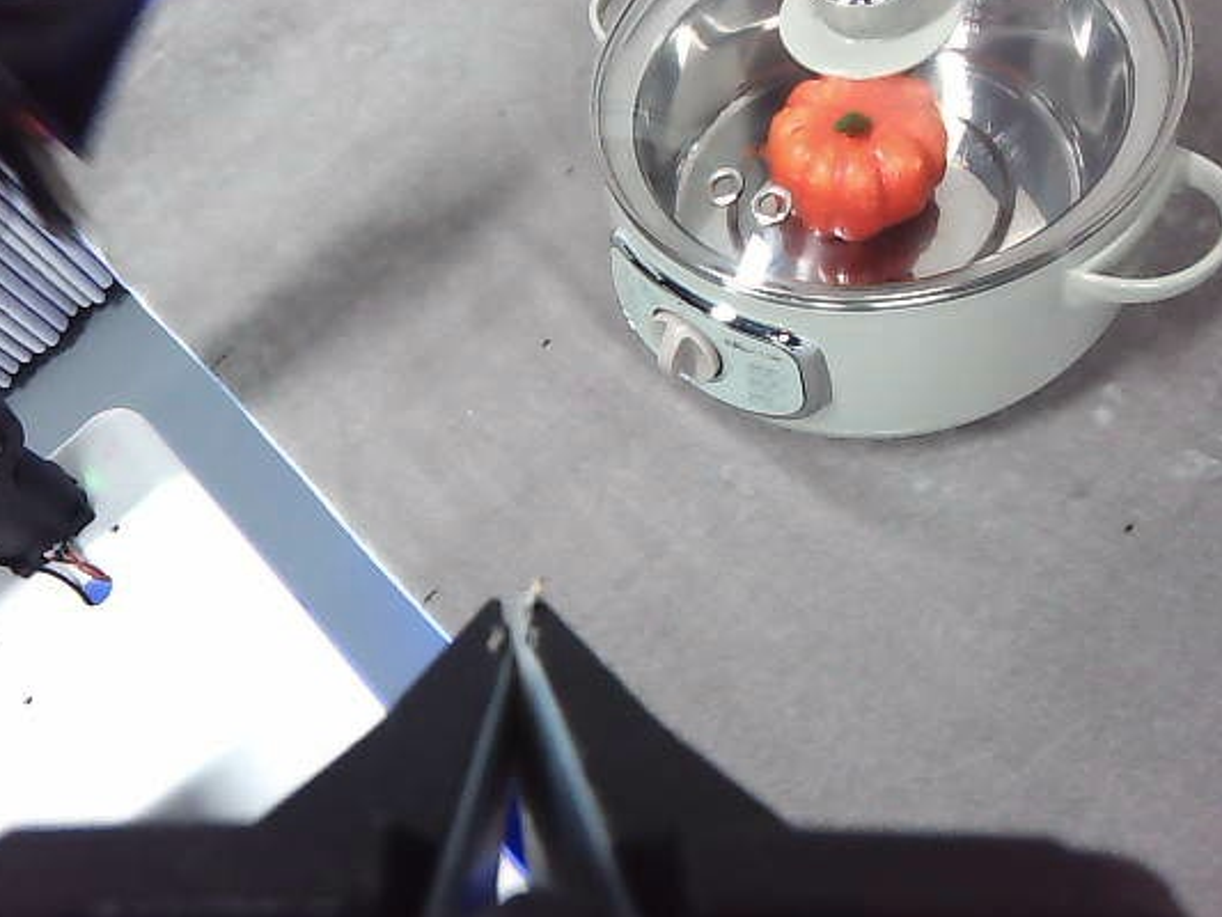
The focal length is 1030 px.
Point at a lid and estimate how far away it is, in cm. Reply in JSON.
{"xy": [1030, 21], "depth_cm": 46.8}
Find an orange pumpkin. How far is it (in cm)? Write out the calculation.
Location: (856, 147)
Endpoints: (769, 161), (945, 155)
Span in the image = sqrt((945 - 769)^2 + (161 - 155)^2) = 176 px
Physical span ≈ 7.6 cm
Depth = focal length * physical span / span in the image = 1030 * 7.6 / 176 = 44.5 cm
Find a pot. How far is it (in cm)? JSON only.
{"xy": [913, 331], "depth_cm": 40.0}
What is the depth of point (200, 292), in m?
0.671
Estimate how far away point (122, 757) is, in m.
0.541
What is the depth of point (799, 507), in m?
0.505
